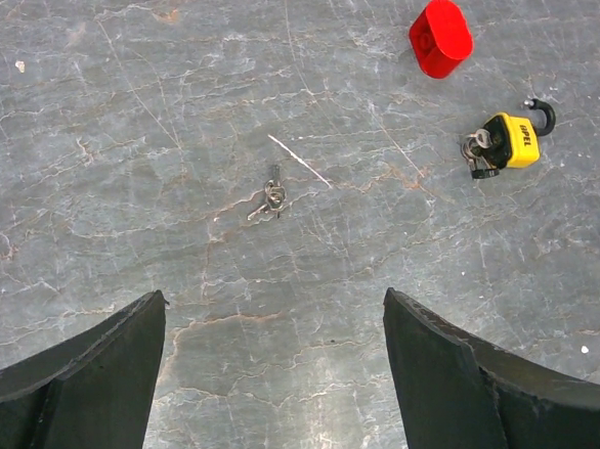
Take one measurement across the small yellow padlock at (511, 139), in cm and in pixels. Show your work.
True size: about 5.4 cm
Endpoints: (499, 112), (523, 167)
Size in the image = sqrt((523 - 499)^2 + (167 - 112)^2) = 60 px
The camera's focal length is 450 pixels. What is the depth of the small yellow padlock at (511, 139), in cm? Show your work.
Distance from the camera = focal length * true size / size in the image = 450 * 5.4 / 60 = 40.5 cm
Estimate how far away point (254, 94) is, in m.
0.379
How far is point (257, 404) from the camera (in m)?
0.329
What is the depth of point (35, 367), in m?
0.085
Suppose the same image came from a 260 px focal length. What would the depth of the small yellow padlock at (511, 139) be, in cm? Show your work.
Distance from the camera = focal length * true size / size in the image = 260 * 5.4 / 60 = 23.4 cm
